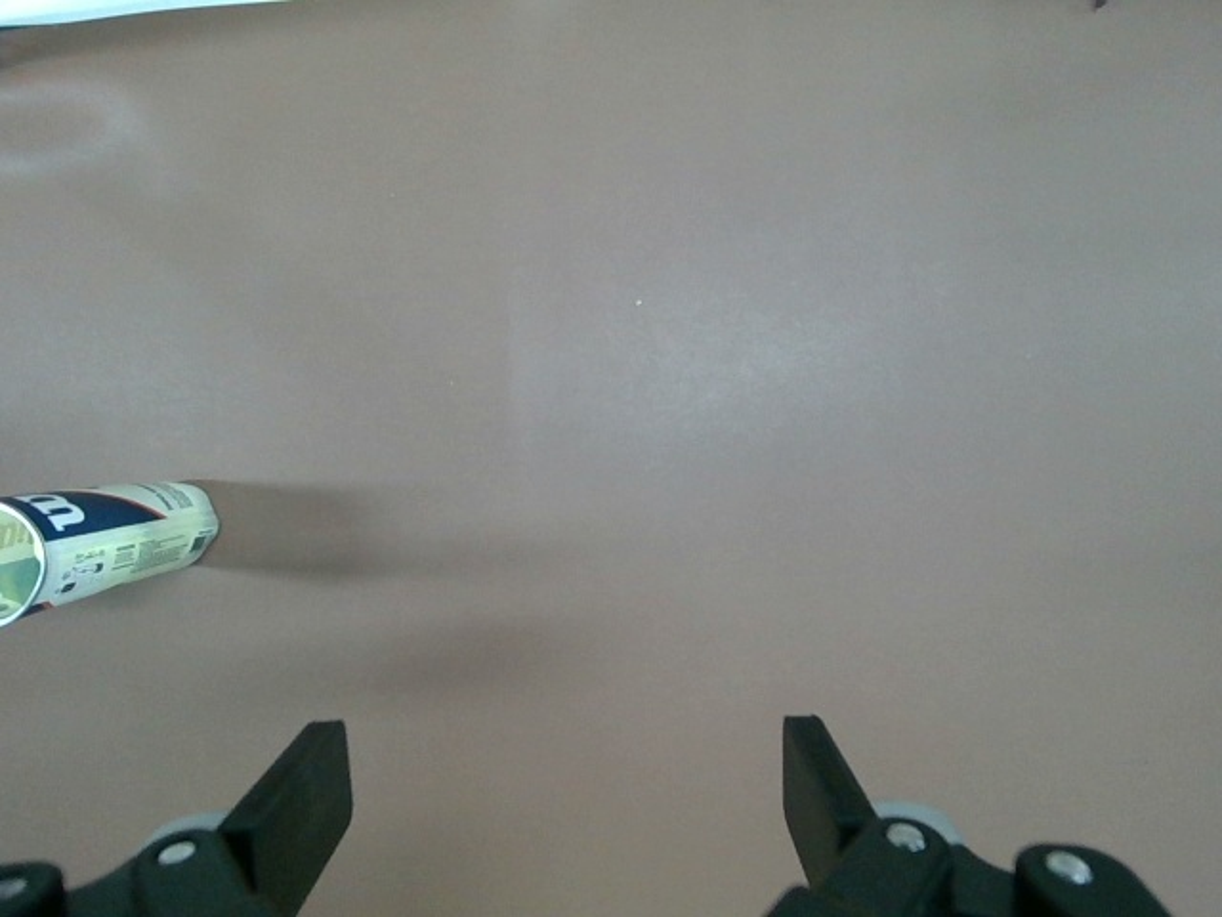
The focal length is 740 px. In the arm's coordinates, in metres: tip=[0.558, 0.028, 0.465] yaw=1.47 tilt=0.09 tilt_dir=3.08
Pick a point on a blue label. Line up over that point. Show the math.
Blue label: at (65, 514)
Where the gripper would land: (600, 519)
Gap right in the image: about -0.330 m
Gap up in the image: about 0.023 m
Image right, in the arm's axes = (cos(yaw), sin(yaw)) = (cos(1.47), sin(1.47)) = (0.101, 0.995)
Image up, in the arm's axes = (-sin(yaw), cos(yaw)) = (-0.995, 0.101)
Move = gap right * image right + gap up * image up = -0.330 * (0.101, 0.995) + 0.023 * (-0.995, 0.101) = (-0.056, -0.326) m
Goal = tip + move = (0.558, 0.028) + (-0.056, -0.326) = (0.502, -0.298) m
Distance to move = sqrt((-0.056)^2 + (-0.326)^2) = 0.331 m
Lined up to begin with (within 0.02 m)? 0.331 >= 0.02, so no
